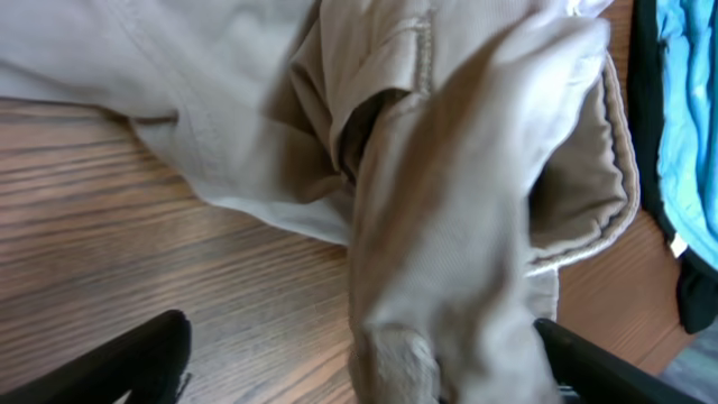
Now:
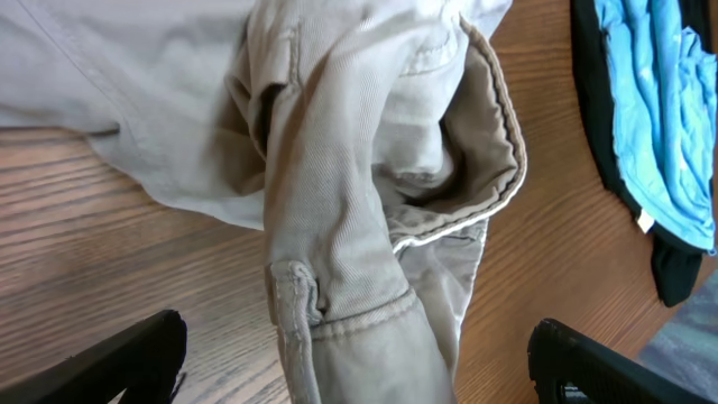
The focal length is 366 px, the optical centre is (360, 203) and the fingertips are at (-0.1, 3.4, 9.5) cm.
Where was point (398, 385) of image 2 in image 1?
out of view
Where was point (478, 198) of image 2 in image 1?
[566, 229]
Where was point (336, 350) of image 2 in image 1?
out of view
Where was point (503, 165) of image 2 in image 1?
[606, 195]
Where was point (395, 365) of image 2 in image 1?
out of view
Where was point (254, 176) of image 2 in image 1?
[317, 182]
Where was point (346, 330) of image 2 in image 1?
out of view
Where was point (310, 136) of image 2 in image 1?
[462, 175]
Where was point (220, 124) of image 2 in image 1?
[272, 113]
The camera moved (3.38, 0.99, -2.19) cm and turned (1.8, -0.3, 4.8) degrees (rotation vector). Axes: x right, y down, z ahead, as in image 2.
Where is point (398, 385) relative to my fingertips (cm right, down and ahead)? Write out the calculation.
Match in image 1: out of view, so can't triangulate
Depth ≈ 10.0 cm
Right of the camera = (x - centre x) · depth / focal length = (398 - 360) · 10.0 / 366 = 1.0 cm
Down from the camera = (y - centre y) · depth / focal length = (385 - 203) · 10.0 / 366 = 5.0 cm
From the fingertips = (right, down, depth) - fingertips = (1.0, 5.0, 10.0) - (-0.1, 3.4, 9.5) = (1.1, 1.6, 0.5) cm
Between the fingers? maybe
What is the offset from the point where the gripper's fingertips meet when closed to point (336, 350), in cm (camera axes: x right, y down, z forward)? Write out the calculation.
Match in image 1: out of view, so can't triangulate
Depth ≈ 9.6 cm
Right of the camera = (x - centre x) · depth / focal length = (336 - 360) · 9.6 / 366 = -0.6 cm
Down from the camera = (y - centre y) · depth / focal length = (350 - 203) · 9.6 / 366 = 3.9 cm
From the fingertips = (right, down, depth) - fingertips = (-0.6, 3.9, 9.6) - (-0.1, 3.4, 9.5) = (-0.5, 0.5, 0.1) cm
Between the fingers? yes
